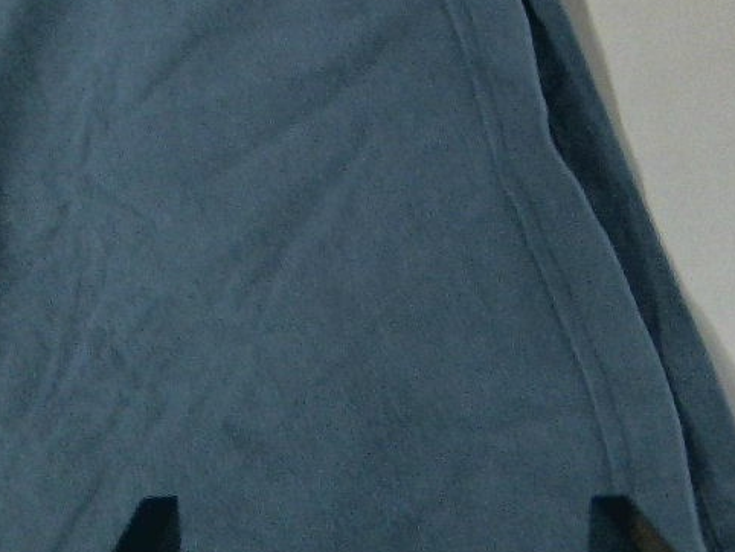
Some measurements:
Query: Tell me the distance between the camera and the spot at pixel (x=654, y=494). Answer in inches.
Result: ~8.1 in.
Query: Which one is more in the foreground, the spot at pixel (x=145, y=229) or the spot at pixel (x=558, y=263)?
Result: The spot at pixel (x=558, y=263).
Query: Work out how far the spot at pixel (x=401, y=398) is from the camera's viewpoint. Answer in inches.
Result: ~9.2 in.
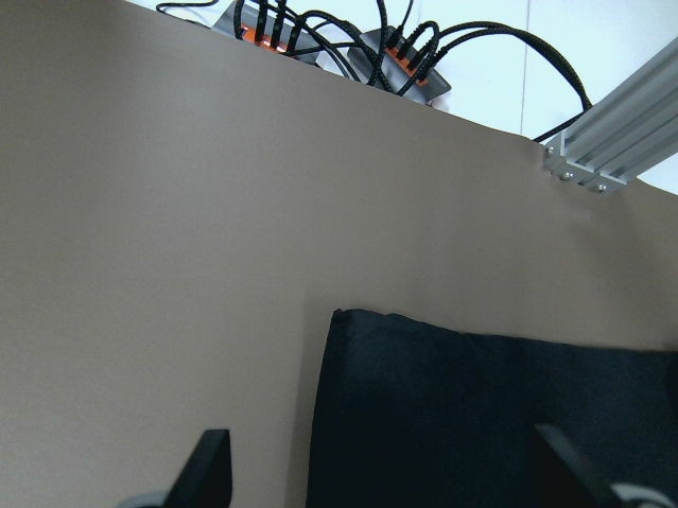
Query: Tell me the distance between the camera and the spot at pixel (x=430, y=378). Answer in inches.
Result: ~12.9 in.
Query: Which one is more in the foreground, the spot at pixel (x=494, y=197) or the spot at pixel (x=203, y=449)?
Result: The spot at pixel (x=203, y=449).
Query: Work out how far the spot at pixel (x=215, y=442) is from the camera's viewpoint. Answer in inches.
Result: ~5.1 in.
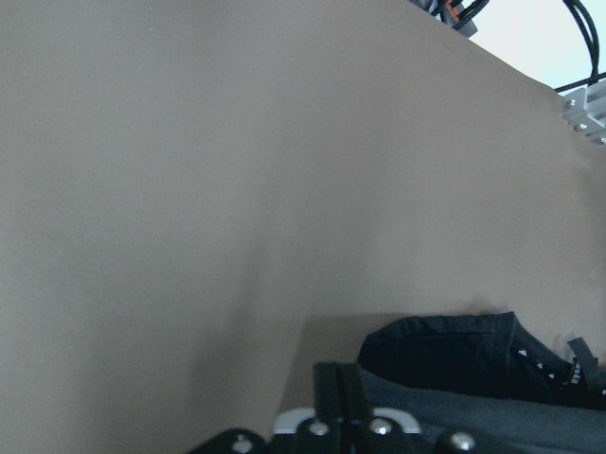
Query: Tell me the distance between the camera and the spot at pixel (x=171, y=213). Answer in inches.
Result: ~10.5 in.
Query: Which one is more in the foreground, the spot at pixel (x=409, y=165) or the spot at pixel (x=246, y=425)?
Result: The spot at pixel (x=246, y=425).
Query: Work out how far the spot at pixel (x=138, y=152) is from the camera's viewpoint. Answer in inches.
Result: ~10.5 in.
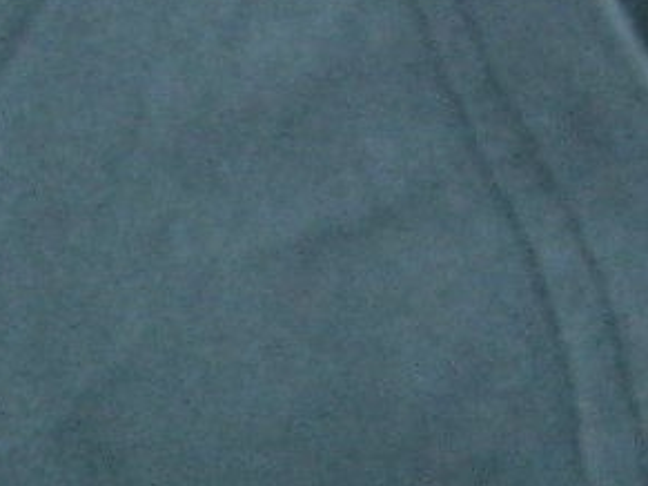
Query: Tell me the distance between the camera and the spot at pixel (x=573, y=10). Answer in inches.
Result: ~5.2 in.
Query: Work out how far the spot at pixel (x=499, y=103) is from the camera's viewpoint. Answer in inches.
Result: ~5.3 in.
